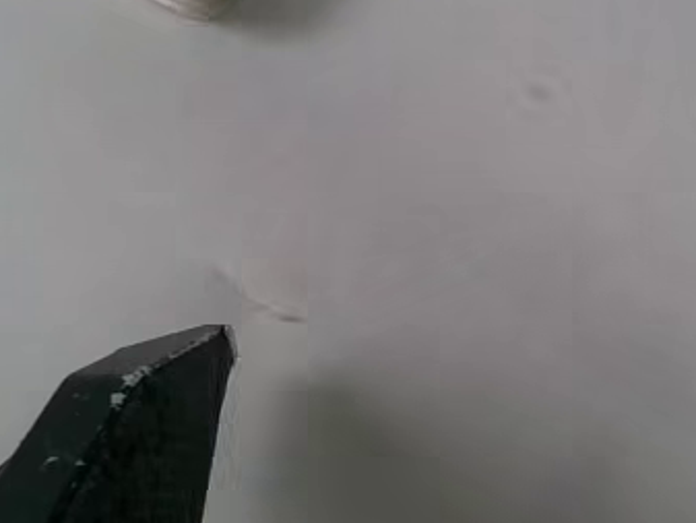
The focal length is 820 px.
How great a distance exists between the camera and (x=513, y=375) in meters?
0.124

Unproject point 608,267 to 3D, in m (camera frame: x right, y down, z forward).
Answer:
(0.044, 0.001, 0.133)

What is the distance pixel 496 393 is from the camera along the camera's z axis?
12.2 centimetres

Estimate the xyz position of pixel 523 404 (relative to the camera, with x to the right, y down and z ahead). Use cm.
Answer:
(2.7, 2.2, 12.1)

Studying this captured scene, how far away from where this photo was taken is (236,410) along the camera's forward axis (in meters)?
0.116

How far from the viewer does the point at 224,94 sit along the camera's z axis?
5.46 inches

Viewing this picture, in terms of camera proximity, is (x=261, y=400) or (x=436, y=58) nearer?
(x=261, y=400)

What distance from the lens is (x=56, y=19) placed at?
0.138 metres

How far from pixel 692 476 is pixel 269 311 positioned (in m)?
0.070

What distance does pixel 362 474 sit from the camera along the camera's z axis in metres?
0.113

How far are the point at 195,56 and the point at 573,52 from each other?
69 mm

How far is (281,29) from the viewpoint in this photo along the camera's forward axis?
0.144 metres

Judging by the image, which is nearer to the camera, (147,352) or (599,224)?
(147,352)

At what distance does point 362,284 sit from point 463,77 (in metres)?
0.045

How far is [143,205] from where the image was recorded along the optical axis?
130mm

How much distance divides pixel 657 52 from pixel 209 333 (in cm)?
10.7

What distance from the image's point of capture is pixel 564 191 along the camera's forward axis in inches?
5.45

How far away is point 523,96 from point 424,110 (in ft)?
0.064

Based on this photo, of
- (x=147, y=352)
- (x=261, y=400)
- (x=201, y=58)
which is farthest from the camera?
(x=201, y=58)

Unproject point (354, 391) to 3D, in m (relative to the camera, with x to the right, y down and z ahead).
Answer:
(0.001, 0.019, 0.120)

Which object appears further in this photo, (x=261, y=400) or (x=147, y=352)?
(x=261, y=400)

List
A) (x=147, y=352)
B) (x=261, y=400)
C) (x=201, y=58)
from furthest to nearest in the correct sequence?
(x=201, y=58) → (x=261, y=400) → (x=147, y=352)

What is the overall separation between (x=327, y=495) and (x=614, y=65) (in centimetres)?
9.9
